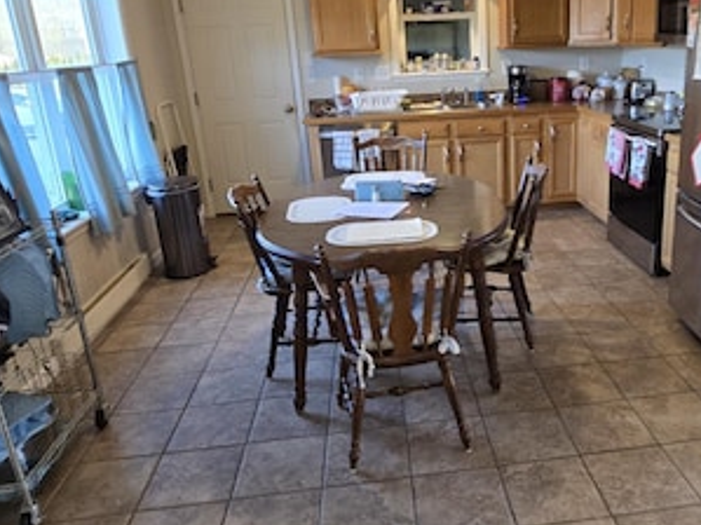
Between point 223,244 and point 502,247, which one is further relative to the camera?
point 223,244

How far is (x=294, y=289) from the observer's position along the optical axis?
2567 millimetres

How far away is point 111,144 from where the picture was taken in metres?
3.82

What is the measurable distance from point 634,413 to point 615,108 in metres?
2.90

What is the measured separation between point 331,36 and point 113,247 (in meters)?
2.39

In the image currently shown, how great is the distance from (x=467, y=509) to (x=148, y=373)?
171 centimetres

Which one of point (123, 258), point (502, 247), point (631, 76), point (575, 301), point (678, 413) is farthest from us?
point (631, 76)

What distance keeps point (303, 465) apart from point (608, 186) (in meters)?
2.99

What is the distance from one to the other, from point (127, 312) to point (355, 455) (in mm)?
2054

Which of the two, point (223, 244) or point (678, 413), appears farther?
point (223, 244)

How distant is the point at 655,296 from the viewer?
3228 millimetres

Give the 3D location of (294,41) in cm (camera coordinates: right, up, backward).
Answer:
(-42, 183, -523)

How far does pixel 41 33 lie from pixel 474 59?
3278mm

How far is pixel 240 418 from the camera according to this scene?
8.62ft

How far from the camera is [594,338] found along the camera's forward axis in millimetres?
2870

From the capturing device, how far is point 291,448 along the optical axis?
7.85ft

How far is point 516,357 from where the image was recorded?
2.80 metres

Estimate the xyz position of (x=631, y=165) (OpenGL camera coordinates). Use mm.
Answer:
(1710, 589, -3511)

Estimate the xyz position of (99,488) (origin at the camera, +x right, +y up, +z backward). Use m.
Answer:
(-0.81, -0.76, -2.32)

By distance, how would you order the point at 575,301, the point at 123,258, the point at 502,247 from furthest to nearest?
the point at 123,258 → the point at 575,301 → the point at 502,247

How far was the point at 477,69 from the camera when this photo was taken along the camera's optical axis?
5.31m

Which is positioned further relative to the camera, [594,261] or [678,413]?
[594,261]

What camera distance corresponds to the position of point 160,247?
450 cm
